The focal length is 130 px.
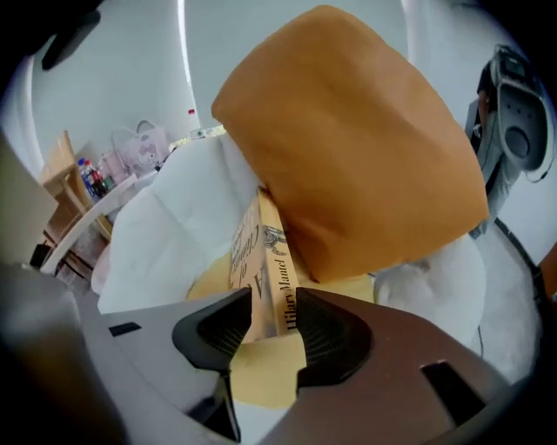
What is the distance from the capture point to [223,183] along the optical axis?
316 mm

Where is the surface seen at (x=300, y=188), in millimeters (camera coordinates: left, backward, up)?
(-29, -158, 41)

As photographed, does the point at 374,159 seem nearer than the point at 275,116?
Yes

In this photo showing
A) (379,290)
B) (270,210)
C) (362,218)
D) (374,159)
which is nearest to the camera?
(374,159)

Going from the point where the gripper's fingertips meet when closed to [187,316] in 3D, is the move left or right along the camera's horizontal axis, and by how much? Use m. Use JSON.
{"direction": "left", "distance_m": 0.039}

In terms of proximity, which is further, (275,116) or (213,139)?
(213,139)

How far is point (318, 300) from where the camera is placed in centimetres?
7.3

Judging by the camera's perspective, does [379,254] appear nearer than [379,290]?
Yes

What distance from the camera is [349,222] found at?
0.131 m

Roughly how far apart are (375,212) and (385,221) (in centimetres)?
1.4

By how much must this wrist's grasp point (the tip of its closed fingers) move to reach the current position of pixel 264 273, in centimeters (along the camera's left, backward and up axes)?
(0.5, -1.0, 0.5)

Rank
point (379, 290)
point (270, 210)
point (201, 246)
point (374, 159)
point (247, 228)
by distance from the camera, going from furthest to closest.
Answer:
point (201, 246)
point (379, 290)
point (247, 228)
point (270, 210)
point (374, 159)

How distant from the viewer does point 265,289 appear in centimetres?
10.9

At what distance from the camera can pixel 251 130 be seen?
0.167 meters

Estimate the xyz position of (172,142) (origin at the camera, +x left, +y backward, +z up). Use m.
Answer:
(0.721, -0.681, 0.543)

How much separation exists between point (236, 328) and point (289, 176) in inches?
6.47

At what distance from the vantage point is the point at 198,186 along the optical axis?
0.956 ft

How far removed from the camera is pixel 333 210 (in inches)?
5.47

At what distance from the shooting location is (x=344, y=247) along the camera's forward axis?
0.150m

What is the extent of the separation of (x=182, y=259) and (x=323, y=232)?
0.291 metres

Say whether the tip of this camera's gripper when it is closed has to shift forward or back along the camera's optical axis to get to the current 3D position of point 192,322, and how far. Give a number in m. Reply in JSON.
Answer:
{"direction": "back", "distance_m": 0.060}

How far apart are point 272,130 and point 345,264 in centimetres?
20.1

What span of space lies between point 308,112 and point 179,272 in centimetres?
34.9

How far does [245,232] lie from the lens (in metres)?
0.189

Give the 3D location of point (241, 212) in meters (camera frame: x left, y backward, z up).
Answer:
(0.094, -0.337, 0.024)

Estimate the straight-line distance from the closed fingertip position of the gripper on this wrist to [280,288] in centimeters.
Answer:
1.1

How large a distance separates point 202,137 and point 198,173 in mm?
385
